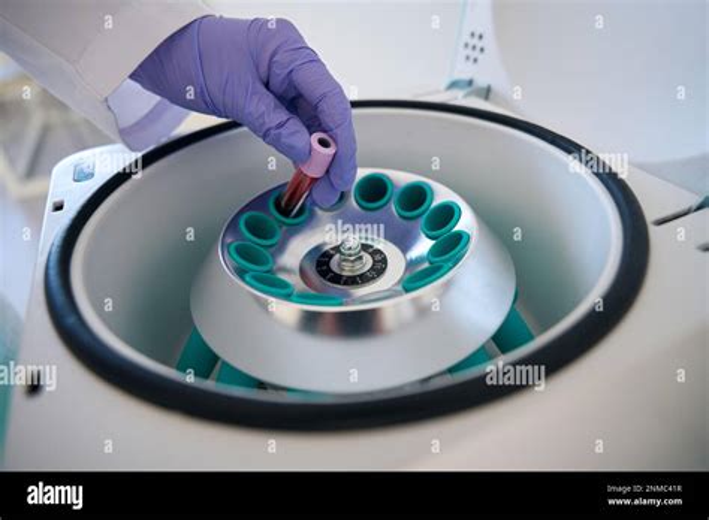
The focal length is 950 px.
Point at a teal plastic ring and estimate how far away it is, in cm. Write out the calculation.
Position in the image: (317, 299)
Opposite edges: (290, 298), (343, 301)
Apparent span = sqrt((343 - 290)**2 + (301 - 298)**2) = 53 px
Physical span ~ 2.8 cm
Distance = focal length * physical span / apparent span = 950 * 2.8 / 53 = 50.2 cm
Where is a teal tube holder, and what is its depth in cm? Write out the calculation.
Position in the image: (196, 356)
Opposite edges: (192, 329), (204, 378)
Apparent span = sqrt((204 - 192)**2 + (378 - 329)**2) = 50 px
Physical span ~ 3.0 cm
Distance = focal length * physical span / apparent span = 950 * 3.0 / 50 = 57.0 cm
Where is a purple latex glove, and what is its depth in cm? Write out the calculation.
Position in the image: (259, 88)
Opposite edges: (169, 38), (355, 145)
Apparent span = sqrt((355 - 169)**2 + (145 - 38)**2) = 215 px
Physical span ~ 12.6 cm
Distance = focal length * physical span / apparent span = 950 * 12.6 / 215 = 55.7 cm
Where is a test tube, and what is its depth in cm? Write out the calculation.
Position in the image: (307, 174)
Opposite edges: (283, 214), (329, 136)
Apparent span = sqrt((329 - 283)**2 + (214 - 136)**2) = 91 px
Physical span ~ 5.2 cm
Distance = focal length * physical span / apparent span = 950 * 5.2 / 91 = 54.3 cm
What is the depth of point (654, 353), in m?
0.431
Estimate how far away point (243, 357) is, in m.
0.503
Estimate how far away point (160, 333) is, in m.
0.591
